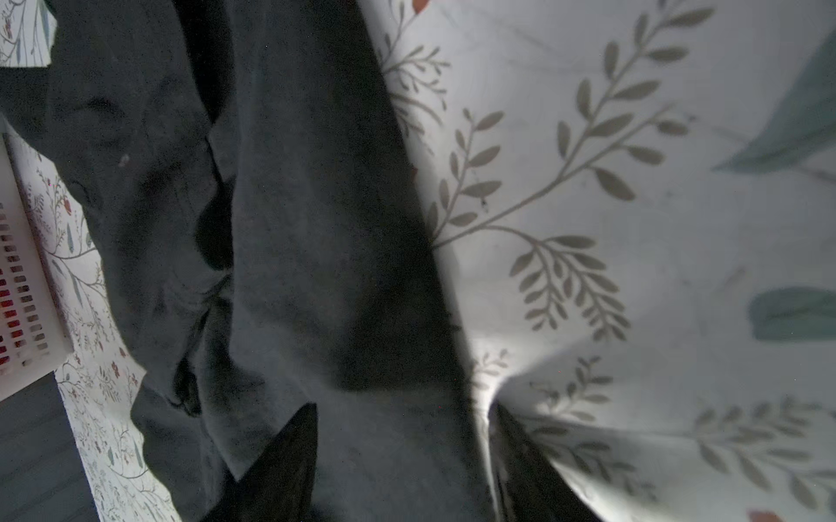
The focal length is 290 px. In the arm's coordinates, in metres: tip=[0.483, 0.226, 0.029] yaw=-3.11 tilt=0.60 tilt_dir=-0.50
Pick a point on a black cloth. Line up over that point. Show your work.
Black cloth: at (210, 120)
Where the gripper would land: (412, 405)
Error right in the image ≈ -0.081 m
Error up in the image ≈ 0.093 m
Image right, in the arm's axes = (cos(yaw), sin(yaw)) = (cos(-3.11), sin(-3.11)) = (-1.000, -0.032)
Image up, in the arm's axes = (-sin(yaw), cos(yaw)) = (0.032, -1.000)
Move = error right × image right + error up × image up = -0.081 × (-1.000, -0.032) + 0.093 × (0.032, -1.000) = (0.084, -0.090) m
Goal = tip + move = (0.483, 0.226) + (0.084, -0.090) = (0.567, 0.136) m
Distance to move = √(0.084² + (-0.090)²) = 0.123 m
Lined up already (within 0.02 m)? 0.123 ≥ 0.02, so no
